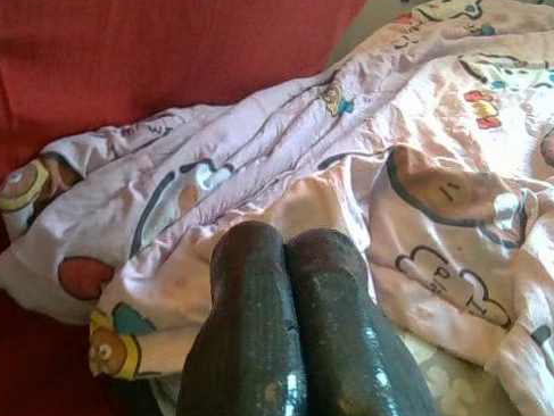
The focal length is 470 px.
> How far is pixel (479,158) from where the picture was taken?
67.2 centimeters.
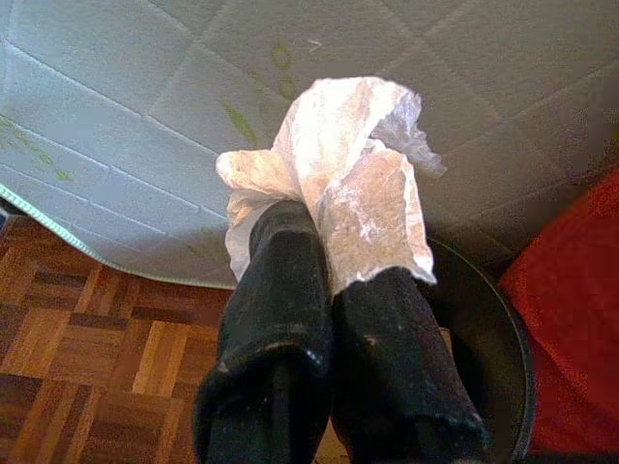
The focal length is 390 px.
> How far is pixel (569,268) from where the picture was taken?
29.9 centimeters.
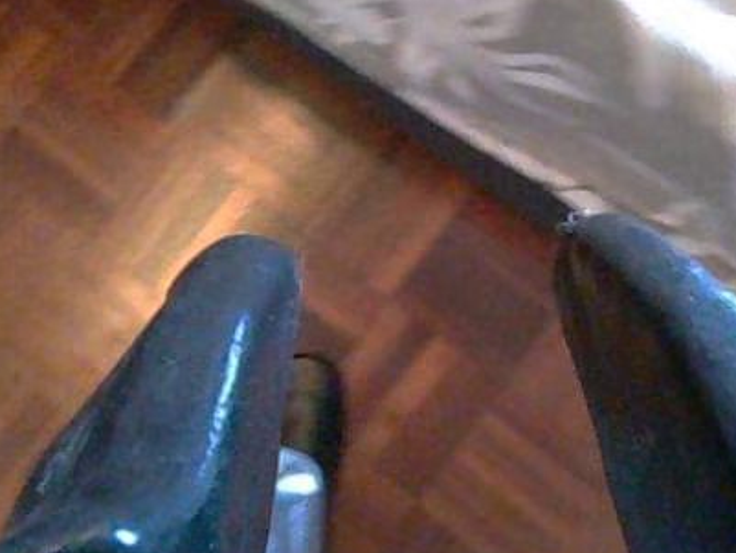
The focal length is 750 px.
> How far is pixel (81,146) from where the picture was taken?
70.4 centimeters.
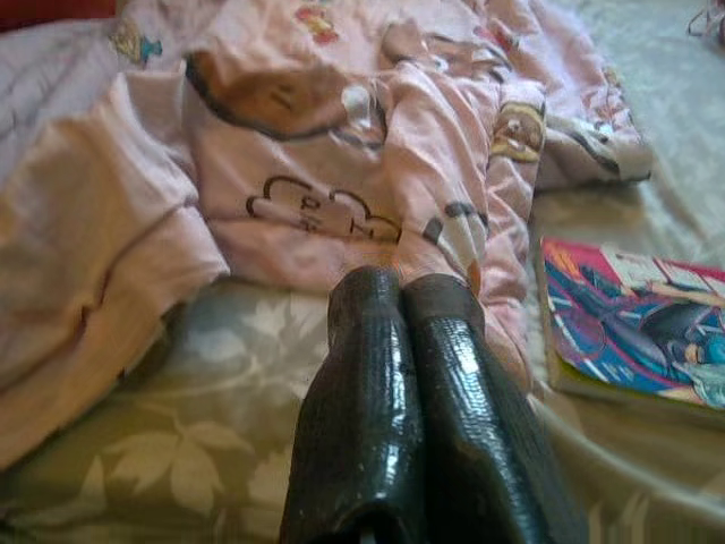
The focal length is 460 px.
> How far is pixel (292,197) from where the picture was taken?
34.9 centimeters.
